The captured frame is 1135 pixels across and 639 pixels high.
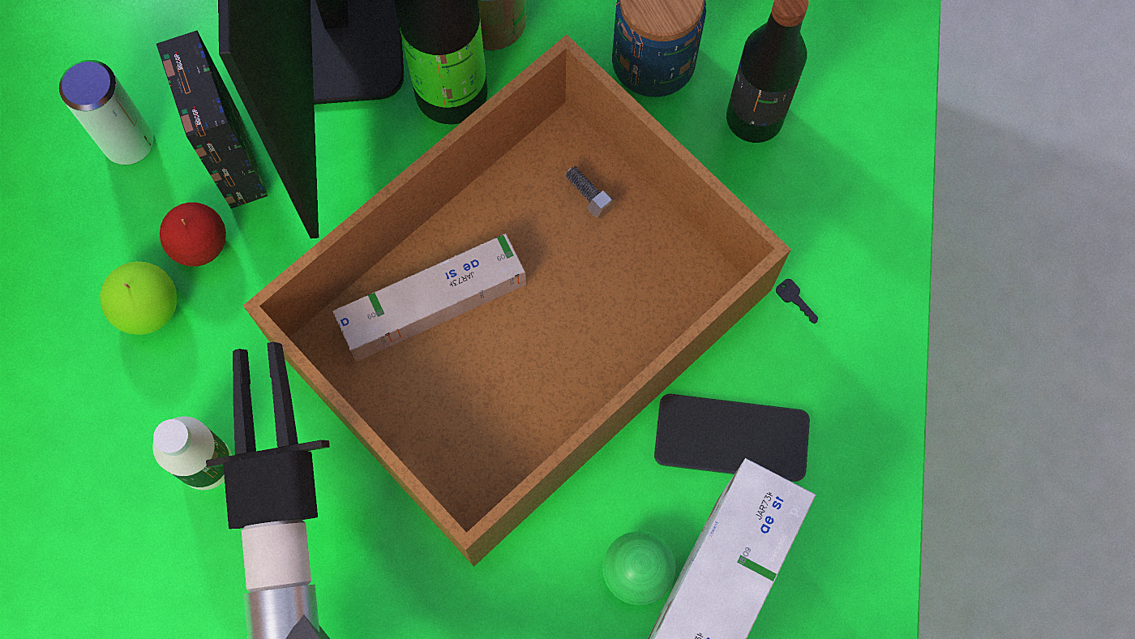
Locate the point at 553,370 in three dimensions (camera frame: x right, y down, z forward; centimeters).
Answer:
(-1.4, 5.0, 133.4)

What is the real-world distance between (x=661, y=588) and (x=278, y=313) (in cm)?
43.5

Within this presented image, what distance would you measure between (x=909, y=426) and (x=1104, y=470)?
79.7 centimetres

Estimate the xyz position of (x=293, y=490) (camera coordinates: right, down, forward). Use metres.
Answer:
(-0.223, 0.139, 1.107)

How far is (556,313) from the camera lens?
1.351m

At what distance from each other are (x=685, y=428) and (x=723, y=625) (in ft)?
0.923

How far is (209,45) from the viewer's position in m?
1.437

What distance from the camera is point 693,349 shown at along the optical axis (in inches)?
50.09

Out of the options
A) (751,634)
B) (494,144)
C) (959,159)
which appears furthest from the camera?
(959,159)

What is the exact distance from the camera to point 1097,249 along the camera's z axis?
2.073 metres

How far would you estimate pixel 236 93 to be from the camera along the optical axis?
142.1 centimetres

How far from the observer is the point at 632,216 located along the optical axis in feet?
4.532

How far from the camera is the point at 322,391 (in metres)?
1.205

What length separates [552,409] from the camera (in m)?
1.322

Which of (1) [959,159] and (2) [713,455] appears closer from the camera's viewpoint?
(2) [713,455]

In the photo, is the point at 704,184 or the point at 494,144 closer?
the point at 704,184

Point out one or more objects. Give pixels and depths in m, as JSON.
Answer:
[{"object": "bottle", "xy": [190, 452], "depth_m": 1.206}, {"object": "key", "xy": [794, 297], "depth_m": 1.356}]

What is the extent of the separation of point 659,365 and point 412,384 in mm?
260
